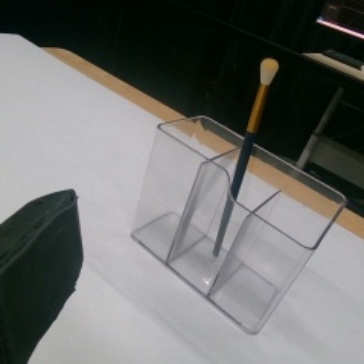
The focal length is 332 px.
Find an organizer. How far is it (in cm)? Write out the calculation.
Position in the image: (183, 204)
Edges: (148, 164), (301, 268)
Apparent size = sqrt((301 - 148)^2 + (268 - 164)^2) = 185 px
Actual size ≈ 12.6 cm
Distance from the camera = focal length * actual size / apparent size = 332 * 12.6 / 185 = 22.6 cm
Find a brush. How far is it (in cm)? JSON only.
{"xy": [248, 142], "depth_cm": 24.8}
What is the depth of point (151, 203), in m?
0.25
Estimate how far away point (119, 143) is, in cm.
39.9
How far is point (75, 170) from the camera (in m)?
0.33
